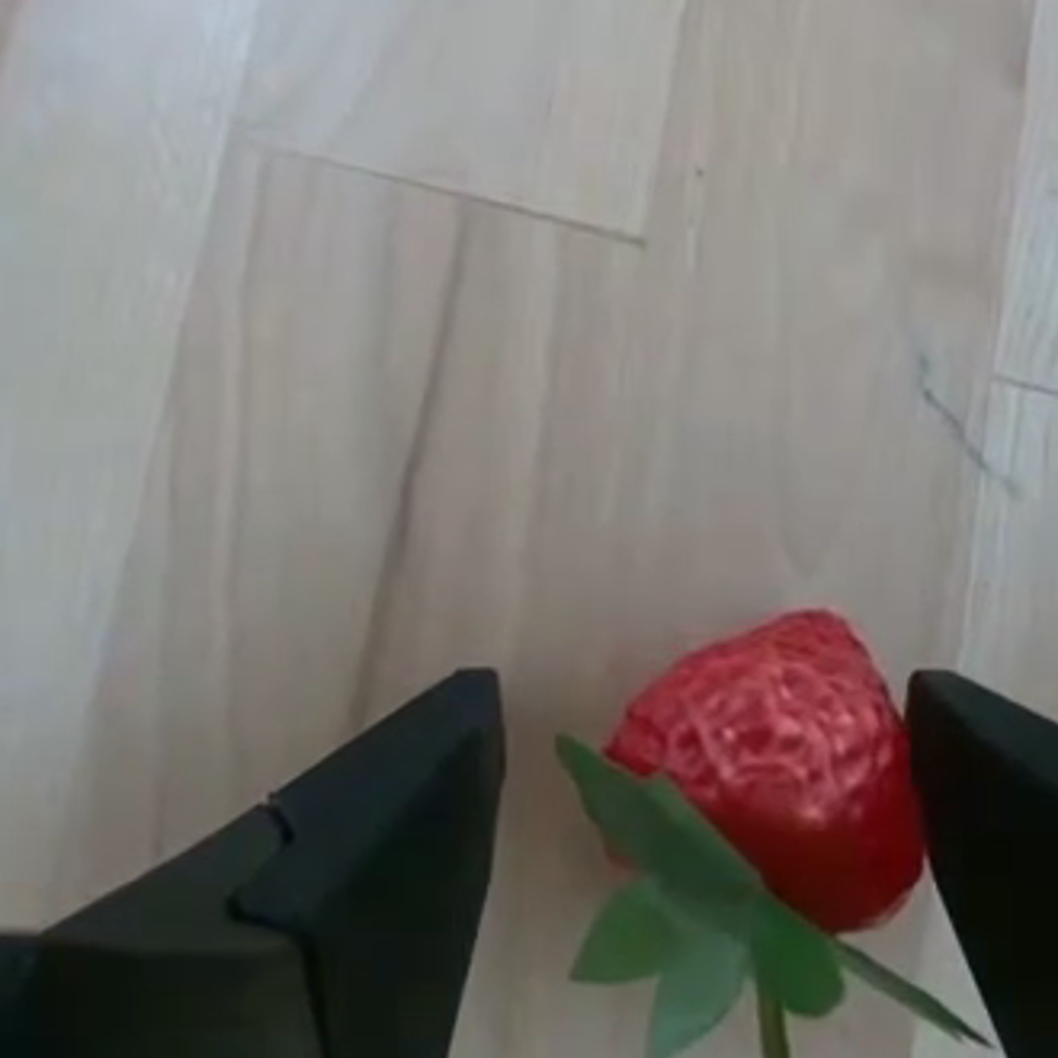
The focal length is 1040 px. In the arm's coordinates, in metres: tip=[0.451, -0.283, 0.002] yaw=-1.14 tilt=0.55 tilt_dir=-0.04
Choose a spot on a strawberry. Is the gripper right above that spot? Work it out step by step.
Strawberry: pixel (780, 771)
Where the gripper would land: (707, 726)
Gap right in the picture ≈ 0.001 m
Gap up in the picture ≈ -0.004 m
Picture right, in the arm's axes = (cos(yaw), sin(yaw)) = (cos(-1.14), sin(-1.14)) = (0.418, -0.909)
Picture up, in the arm's axes = (-sin(yaw), cos(yaw)) = (0.909, 0.418)
Move = gap right × picture right + gap up × picture up = 0.001 × (0.418, -0.909) + (-0.004) × (0.909, 0.418) = (-0.003, -0.003) m
Goal = tip + move = (0.451, -0.283) + (-0.003, -0.003) = (0.448, -0.286) m
Length of the move = √((-0.003)² + (-0.003)²) = 0.004 m
Lined up (within 0.02 m)? 0.004 < 0.02, so yes
